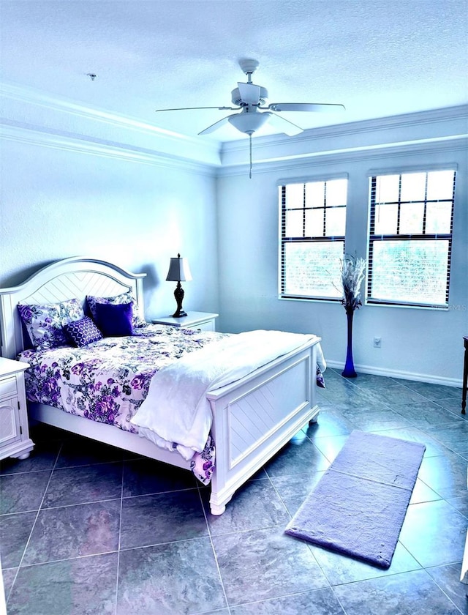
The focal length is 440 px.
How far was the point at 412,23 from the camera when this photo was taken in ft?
8.01

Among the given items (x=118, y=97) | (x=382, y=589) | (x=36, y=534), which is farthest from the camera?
(x=118, y=97)

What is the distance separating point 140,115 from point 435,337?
380 centimetres

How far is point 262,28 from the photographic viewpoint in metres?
2.48

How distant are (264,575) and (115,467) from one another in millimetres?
1464

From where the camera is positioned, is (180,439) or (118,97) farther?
(118,97)

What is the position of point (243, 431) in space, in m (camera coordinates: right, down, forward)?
(0.06, 0.81, 2.84)

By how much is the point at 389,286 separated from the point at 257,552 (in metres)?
3.50

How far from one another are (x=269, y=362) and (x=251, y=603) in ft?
4.83

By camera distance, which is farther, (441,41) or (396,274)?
(396,274)

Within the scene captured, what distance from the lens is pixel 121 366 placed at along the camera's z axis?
3066 millimetres

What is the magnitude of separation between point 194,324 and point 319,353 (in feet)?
5.24

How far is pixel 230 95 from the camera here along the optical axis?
365cm

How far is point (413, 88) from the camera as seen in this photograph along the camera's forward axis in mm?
3516

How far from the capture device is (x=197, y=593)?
205 centimetres

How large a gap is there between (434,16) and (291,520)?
2.92 m

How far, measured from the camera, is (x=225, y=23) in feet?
7.94

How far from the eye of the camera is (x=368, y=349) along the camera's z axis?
5.16 metres

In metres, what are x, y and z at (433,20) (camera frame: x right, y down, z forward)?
(1.10, -1.58, 2.41)

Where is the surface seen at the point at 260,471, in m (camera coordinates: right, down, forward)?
(0.19, 1.17, 3.12)

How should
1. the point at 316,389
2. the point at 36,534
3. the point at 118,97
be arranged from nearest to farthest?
1. the point at 36,534
2. the point at 118,97
3. the point at 316,389

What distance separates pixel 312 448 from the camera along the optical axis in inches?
135

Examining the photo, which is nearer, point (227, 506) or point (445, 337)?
point (227, 506)
